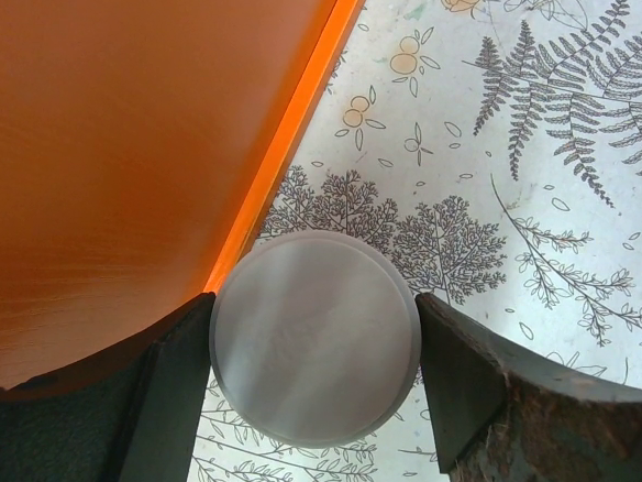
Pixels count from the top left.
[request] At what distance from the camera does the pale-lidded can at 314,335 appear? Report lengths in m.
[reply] 0.129
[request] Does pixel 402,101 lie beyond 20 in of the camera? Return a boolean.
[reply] False
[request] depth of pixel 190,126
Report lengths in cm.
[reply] 14.0
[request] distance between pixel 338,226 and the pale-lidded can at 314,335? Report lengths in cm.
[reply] 8.7
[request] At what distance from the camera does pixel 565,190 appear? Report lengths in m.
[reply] 0.196
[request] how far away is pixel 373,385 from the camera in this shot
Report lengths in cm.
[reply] 12.6
